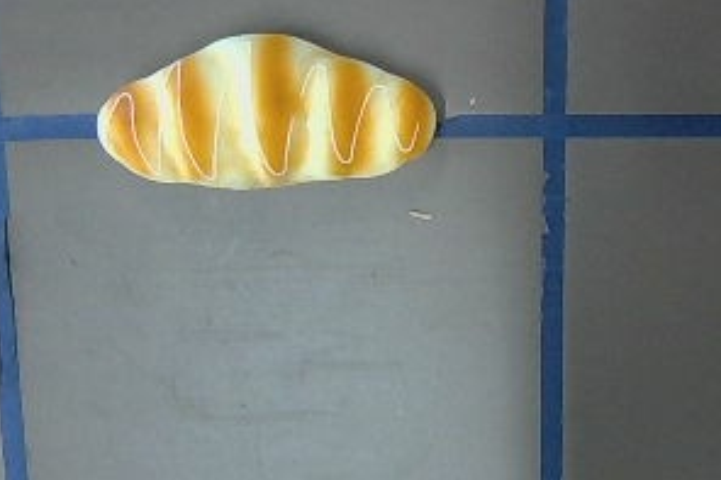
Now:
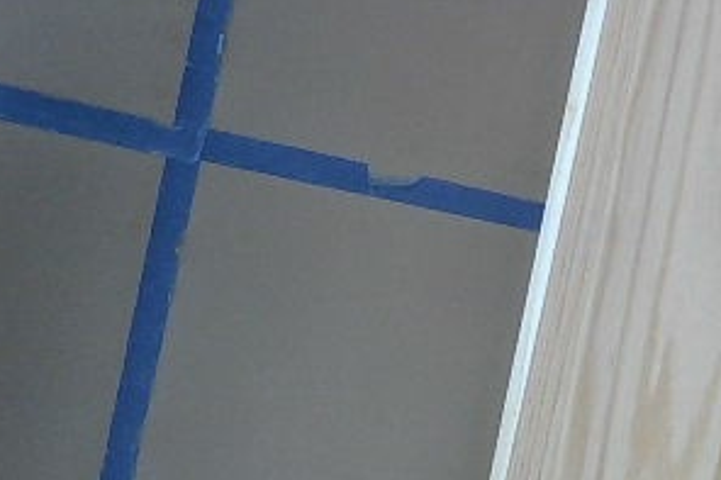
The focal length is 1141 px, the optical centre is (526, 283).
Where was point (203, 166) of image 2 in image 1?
out of view
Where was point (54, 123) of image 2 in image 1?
out of view
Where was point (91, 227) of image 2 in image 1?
out of view
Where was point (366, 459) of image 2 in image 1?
out of view
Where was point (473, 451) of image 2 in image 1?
out of view
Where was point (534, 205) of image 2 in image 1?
out of view
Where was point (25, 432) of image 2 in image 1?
out of view
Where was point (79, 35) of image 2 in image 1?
out of view
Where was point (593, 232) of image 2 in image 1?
out of view
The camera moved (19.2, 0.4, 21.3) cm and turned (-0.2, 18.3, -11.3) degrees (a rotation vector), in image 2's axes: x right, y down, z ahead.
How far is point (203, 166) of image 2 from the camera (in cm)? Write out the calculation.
Match in image 1: out of view, so can't triangulate
Depth ≈ 33.3 cm
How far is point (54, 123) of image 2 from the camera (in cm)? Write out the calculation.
Match in image 1: out of view, so can't triangulate
Depth ≈ 31.8 cm
